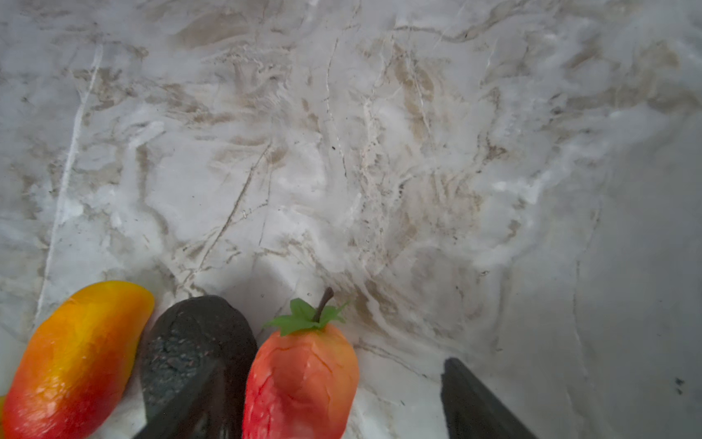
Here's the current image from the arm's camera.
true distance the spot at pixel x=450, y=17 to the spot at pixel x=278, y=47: 13 centimetres.
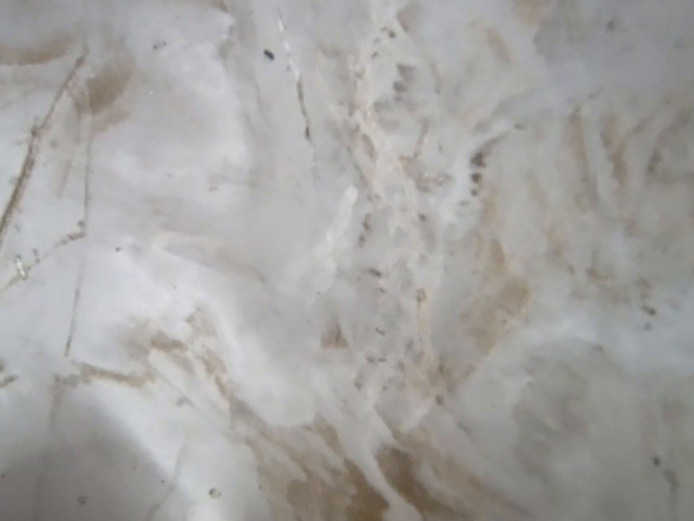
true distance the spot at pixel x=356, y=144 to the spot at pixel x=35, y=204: 7 centimetres.
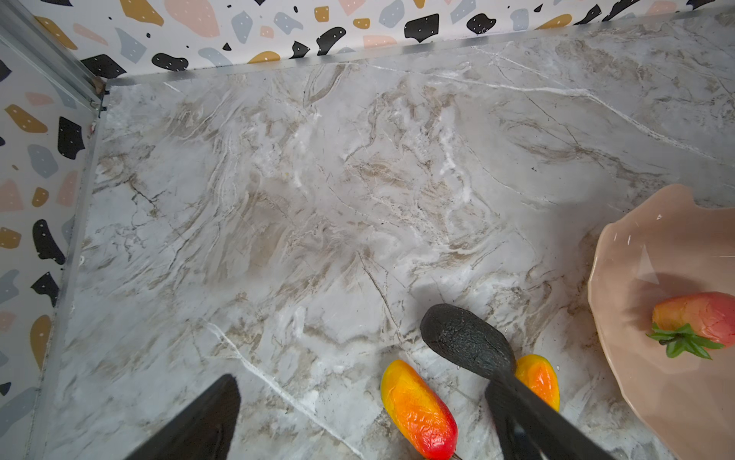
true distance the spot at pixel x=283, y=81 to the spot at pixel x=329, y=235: 24 centimetres.
